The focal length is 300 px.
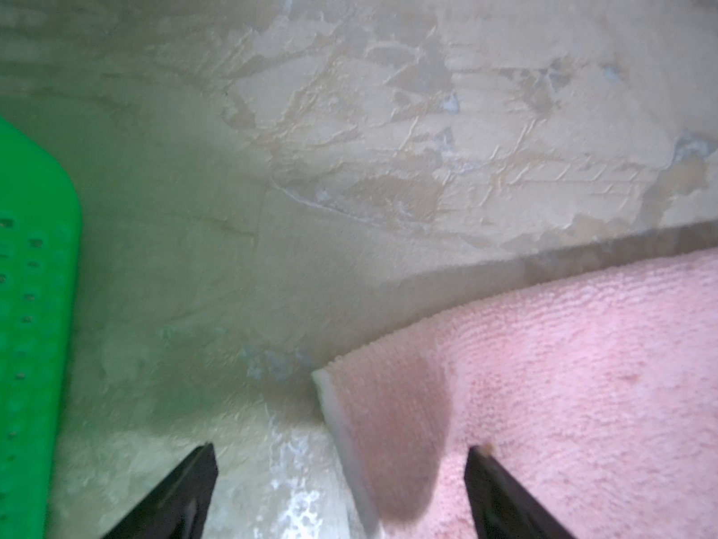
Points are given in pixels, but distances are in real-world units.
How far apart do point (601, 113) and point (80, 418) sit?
25.0cm

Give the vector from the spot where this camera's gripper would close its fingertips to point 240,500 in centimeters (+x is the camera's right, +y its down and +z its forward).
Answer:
(-3.9, 3.5, 2.1)

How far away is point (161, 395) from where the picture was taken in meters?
0.12

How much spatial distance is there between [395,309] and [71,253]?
0.12m

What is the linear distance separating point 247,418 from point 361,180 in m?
0.10

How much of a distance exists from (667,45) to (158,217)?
24.0 centimetres

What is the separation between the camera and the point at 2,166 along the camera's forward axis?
0.07 m

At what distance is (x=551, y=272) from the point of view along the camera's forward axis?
134 mm

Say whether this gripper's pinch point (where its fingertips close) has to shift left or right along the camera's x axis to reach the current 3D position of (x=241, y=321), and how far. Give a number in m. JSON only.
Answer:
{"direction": "left", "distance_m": 0.041}

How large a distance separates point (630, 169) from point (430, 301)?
0.11 metres

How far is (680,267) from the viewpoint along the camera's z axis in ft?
0.42

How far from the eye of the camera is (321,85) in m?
0.13

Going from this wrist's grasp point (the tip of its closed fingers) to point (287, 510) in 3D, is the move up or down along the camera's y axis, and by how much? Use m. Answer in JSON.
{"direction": "down", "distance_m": 0.039}

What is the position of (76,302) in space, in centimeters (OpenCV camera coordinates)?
(-11.3, 1.2, 11.4)

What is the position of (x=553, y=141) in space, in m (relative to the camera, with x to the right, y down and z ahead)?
(0.086, -0.053, 0.138)

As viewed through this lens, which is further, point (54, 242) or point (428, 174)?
point (428, 174)

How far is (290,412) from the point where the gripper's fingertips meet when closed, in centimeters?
3.3

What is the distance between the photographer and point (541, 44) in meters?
0.14

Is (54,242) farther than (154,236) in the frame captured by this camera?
No

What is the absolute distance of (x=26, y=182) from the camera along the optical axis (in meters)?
0.08

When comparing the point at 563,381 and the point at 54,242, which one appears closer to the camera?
the point at 54,242

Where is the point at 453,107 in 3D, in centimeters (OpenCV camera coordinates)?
(4.1, -6.7, 13.4)

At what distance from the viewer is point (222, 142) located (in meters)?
0.12

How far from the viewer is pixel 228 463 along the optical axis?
0.382ft
